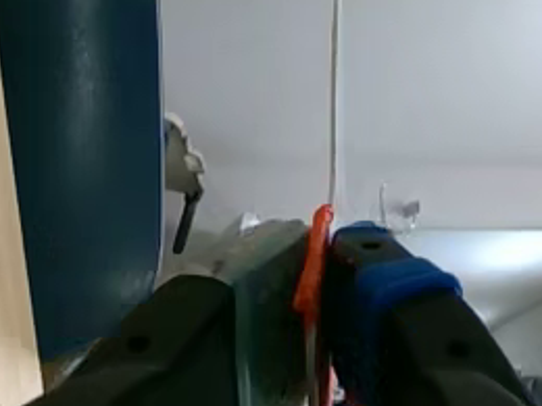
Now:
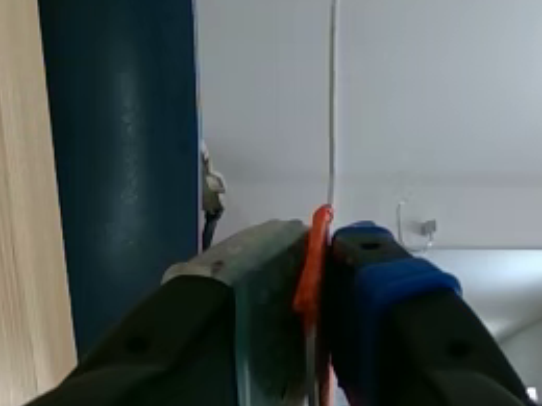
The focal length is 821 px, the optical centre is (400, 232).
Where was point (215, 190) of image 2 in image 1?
[194, 171]
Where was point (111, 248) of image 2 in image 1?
[67, 176]
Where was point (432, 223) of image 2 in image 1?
[415, 205]
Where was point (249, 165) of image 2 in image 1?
[229, 147]
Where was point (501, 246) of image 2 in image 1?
[485, 228]
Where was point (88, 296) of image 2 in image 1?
[43, 226]
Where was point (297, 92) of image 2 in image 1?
[276, 69]
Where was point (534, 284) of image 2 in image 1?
[519, 266]
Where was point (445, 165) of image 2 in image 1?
[427, 146]
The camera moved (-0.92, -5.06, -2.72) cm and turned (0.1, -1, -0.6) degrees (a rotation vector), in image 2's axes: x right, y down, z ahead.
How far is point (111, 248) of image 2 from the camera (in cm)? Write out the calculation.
Match in image 1: (67, 176)
Lens distortion: small
Corrected for the turn = (67, 176) rotated by (-0.1, 1, 0.6) degrees = (84, 174)
Disparity in y = 174 − 248 = -74 px
Pixels from centre = 174 − 232 = -58 px
Depth = (focal length × move down − pixels from centre × move ahead) / disparity = (821 × (-5.06) − (-58) × (-2.72)) / (-74) = (-4154.26 − 157.76) / (-74) = -4312.02 / (-74) = 58.3 cm
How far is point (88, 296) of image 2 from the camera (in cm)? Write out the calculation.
Match in image 1: (43, 226)
Lens distortion: small
Corrected for the turn = (43, 226) rotated by (-0.1, 1, 0.6) degrees = (60, 224)
Disparity in y = 224 − 296 = -72 px
Pixels from centre = 224 − 232 = -8 px
Depth = (focal length × move down − pixels from centre × move ahead) / disparity = (821 × (-5.06) − (-8) × (-2.72)) / (-72) = (-4154.26 − 21.76) / (-72) = -4176.02 / (-72) = 58.0 cm
